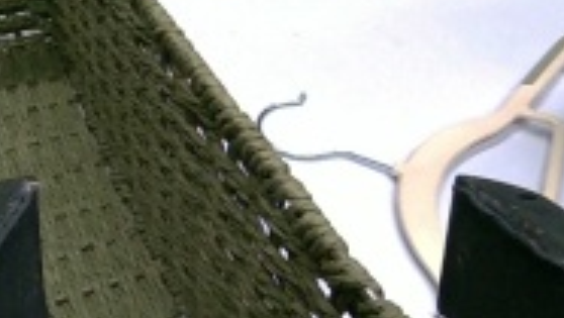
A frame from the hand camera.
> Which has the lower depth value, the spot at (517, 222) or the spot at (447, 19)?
the spot at (517, 222)
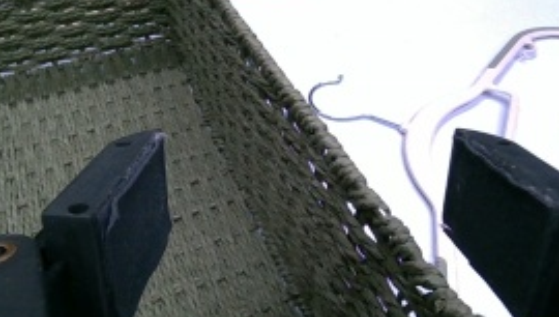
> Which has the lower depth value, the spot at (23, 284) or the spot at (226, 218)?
the spot at (23, 284)
